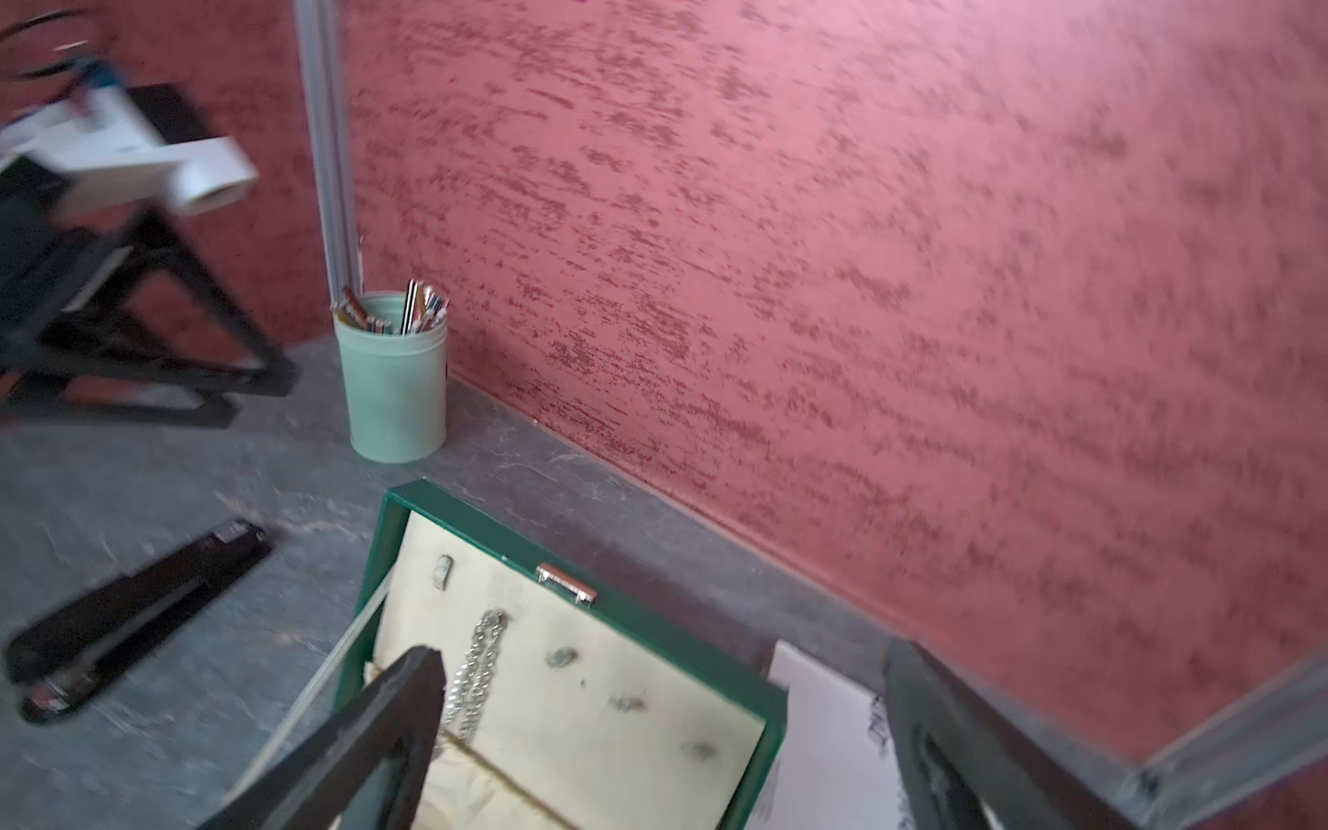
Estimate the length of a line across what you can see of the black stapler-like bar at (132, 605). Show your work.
Physical size ≈ 6.1 cm
Edge pixels: (115, 576), (158, 647)
Size in pixels = √((158 - 115)² + (647 - 576)²) = 83 px
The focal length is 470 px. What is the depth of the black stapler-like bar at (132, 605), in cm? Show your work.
Depth = focal length · physical size / size in pixels = 470 · 6.1 / 83 = 34.5 cm
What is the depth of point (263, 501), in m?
0.470
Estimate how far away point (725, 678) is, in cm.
21.8
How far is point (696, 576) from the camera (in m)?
0.525
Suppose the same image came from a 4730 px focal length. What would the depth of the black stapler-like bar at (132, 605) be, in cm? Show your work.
Depth = focal length · physical size / size in pixels = 4730 · 6.1 / 83 = 347.6 cm
